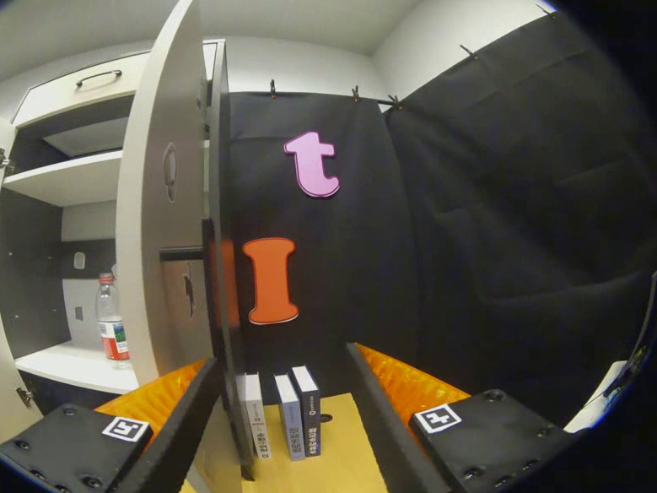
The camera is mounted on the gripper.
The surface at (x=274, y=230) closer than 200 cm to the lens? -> Yes.
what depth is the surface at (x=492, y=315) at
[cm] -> 73.1 cm.
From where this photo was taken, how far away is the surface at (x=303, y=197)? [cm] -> 85.8 cm.
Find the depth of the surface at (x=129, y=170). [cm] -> 11.5 cm.
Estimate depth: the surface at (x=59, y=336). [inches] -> 15.6 in.
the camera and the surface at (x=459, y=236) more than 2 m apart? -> No.
